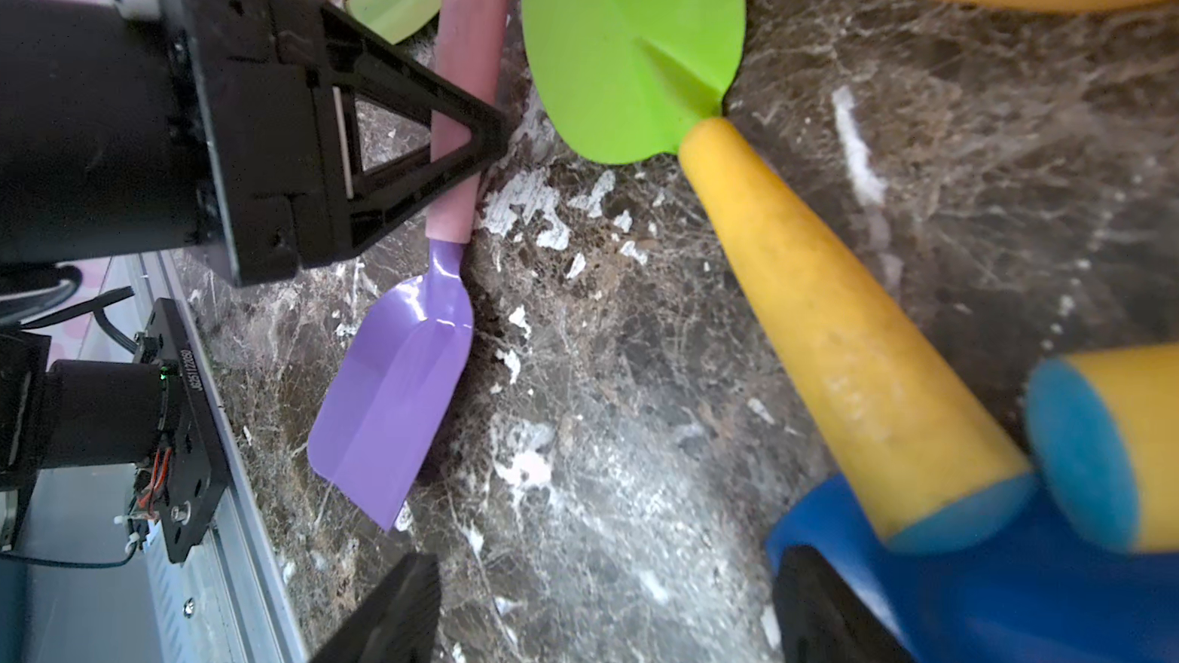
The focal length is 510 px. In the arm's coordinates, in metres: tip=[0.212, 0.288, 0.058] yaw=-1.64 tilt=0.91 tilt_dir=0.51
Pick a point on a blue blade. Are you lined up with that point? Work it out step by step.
Blue blade: at (1053, 621)
Going straight down, the gripper lands at: (705, 542)
Offset right in the image ≈ 0.068 m
Offset up in the image ≈ -0.003 m
Image right, in the arm's axes = (cos(yaw), sin(yaw)) = (cos(-1.64), sin(-1.64)) = (-0.069, -0.998)
Image up, in the arm's axes = (-sin(yaw), cos(yaw)) = (0.998, -0.069)
Move = offset right × image right + offset up × image up = 0.068 × (-0.069, -0.998) + (-0.003) × (0.998, -0.069) = (-0.008, -0.068) m
Target = tip + move = (0.212, 0.288) + (-0.008, -0.068) = (0.204, 0.220) m
Length of the move = √((-0.008)² + (-0.068)²) = 0.068 m
Lined up (within 0.02 m)? 0.068 ≥ 0.02, so no
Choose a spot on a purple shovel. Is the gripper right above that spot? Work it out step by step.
Purple shovel: at (398, 388)
Going straight down, the gripper lands at: (705, 542)
Offset right in the image ≈ -0.117 m
Offset up in the image ≈ 0.041 m
Image right, in the arm's axes = (cos(yaw), sin(yaw)) = (cos(-1.64), sin(-1.64)) = (-0.069, -0.998)
Image up, in the arm's axes = (-sin(yaw), cos(yaw)) = (0.998, -0.069)
Move = offset right × image right + offset up × image up = -0.117 × (-0.069, -0.998) + 0.041 × (0.998, -0.069) = (0.049, 0.114) m
Target = tip + move = (0.212, 0.288) + (0.049, 0.114) = (0.261, 0.402) m
Length of the move = √(0.049² + 0.114²) = 0.124 m
Lined up (within 0.02 m)? 0.124 ≥ 0.02, so no
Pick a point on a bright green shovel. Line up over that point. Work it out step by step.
Bright green shovel: at (631, 19)
Going straight down, the gripper lands at: (705, 542)
Offset right in the image ≈ -0.007 m
Offset up in the image ≈ 0.141 m
Image right, in the arm's axes = (cos(yaw), sin(yaw)) = (cos(-1.64), sin(-1.64)) = (-0.069, -0.998)
Image up, in the arm's axes = (-sin(yaw), cos(yaw)) = (0.998, -0.069)
Move = offset right × image right + offset up × image up = -0.007 × (-0.069, -0.998) + 0.141 × (0.998, -0.069) = (0.141, -0.003) m
Target = tip + move = (0.212, 0.288) + (0.141, -0.003) = (0.353, 0.285) m
Length of the move = √(0.141² + (-0.003)²) = 0.141 m
Lined up before moving (within 0.02 m)? 0.141 ≥ 0.02, so no
